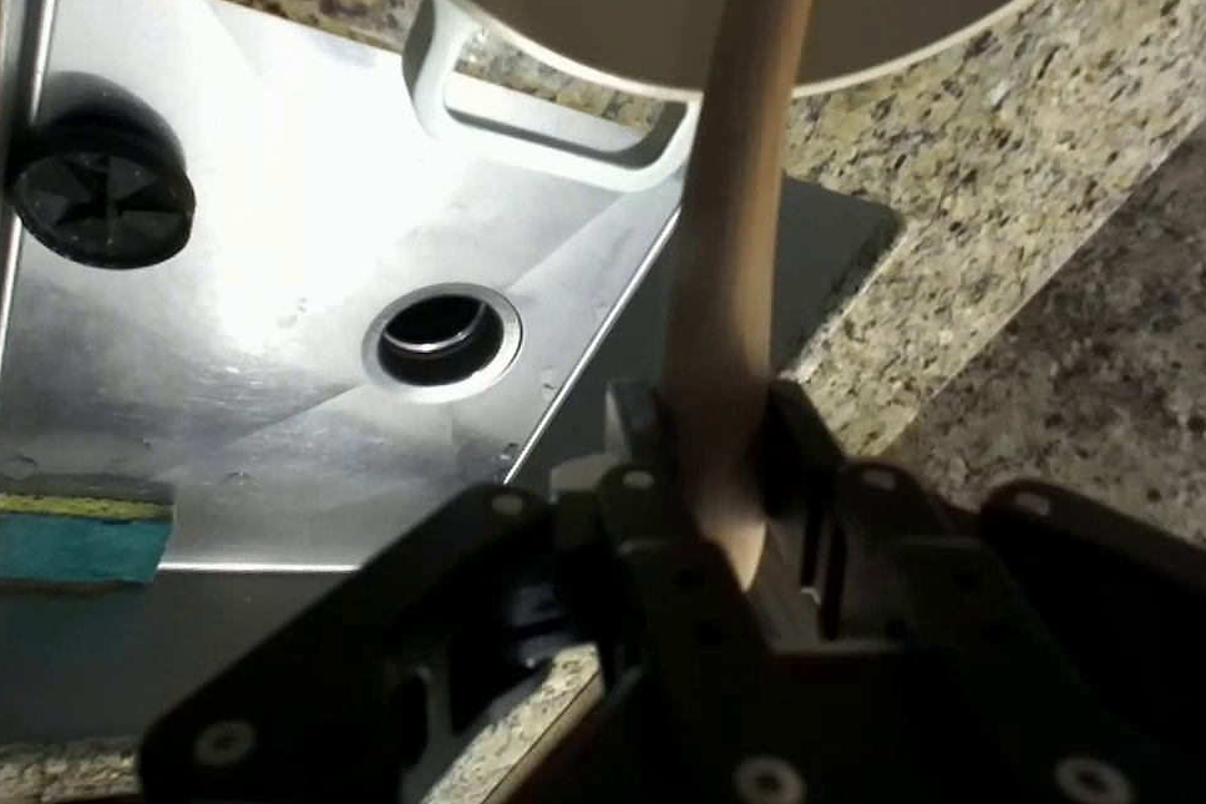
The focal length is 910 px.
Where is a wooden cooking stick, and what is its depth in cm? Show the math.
Location: (736, 181)
Edge pixels: (679, 231), (774, 242)
Size in the image = sqrt((774 - 679)**2 + (242 - 231)**2) = 96 px
Actual size ~ 1.8 cm
Depth = focal length * actual size / size in the image = 910 * 1.8 / 96 = 17.1 cm
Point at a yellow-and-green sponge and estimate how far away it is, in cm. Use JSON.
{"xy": [79, 542], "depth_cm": 64.5}
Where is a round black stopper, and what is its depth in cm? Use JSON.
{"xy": [104, 200], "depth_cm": 46.9}
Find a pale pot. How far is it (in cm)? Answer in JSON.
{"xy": [903, 20], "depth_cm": 24.9}
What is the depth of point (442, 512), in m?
0.119
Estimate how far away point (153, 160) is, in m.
0.458
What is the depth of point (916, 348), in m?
0.531
